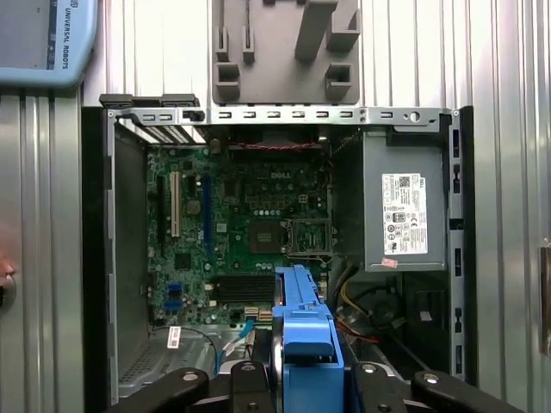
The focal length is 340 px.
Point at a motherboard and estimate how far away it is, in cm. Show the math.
Position in the image: (236, 214)
Edges: (148, 235), (335, 235)
Size in the image = 335 - 148 = 187 px
Real size ≈ 25.0 cm
Depth = focal length · real size / size in the image = 340 · 25.0 / 187 = 45.5 cm
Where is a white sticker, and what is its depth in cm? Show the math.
Position in the image: (405, 191)
Edges: (404, 174), (405, 254)
Size in the image = √((405 - 404)² + (254 - 174)²) = 80 px
Real size ≈ 7.7 cm
Depth = focal length · real size / size in the image = 340 · 7.7 / 80 = 32.7 cm
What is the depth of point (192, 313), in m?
0.459
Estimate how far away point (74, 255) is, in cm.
47.3
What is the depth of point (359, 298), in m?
0.479
